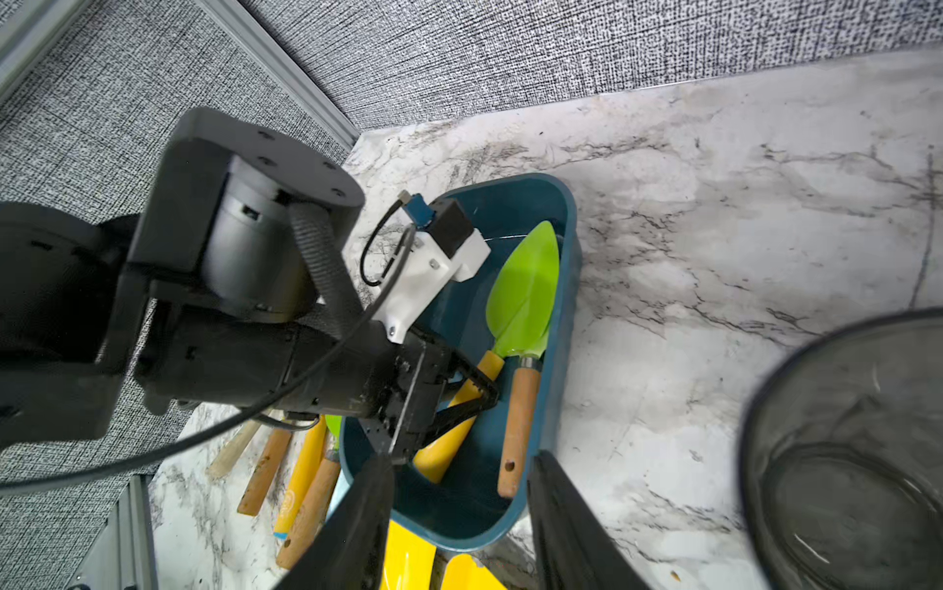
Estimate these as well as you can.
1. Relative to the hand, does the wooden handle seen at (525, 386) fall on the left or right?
right
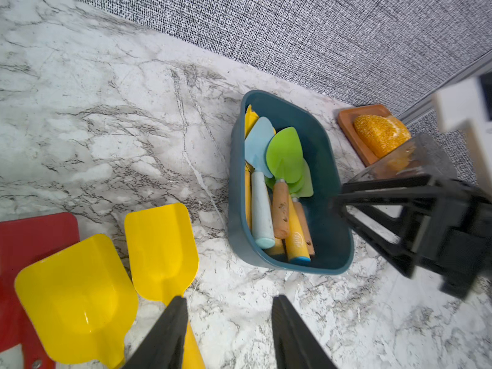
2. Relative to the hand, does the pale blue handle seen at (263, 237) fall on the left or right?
right
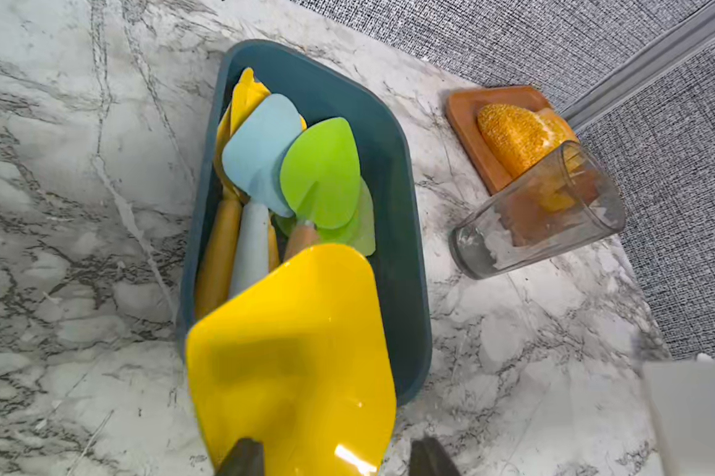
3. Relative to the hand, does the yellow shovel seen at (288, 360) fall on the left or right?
left
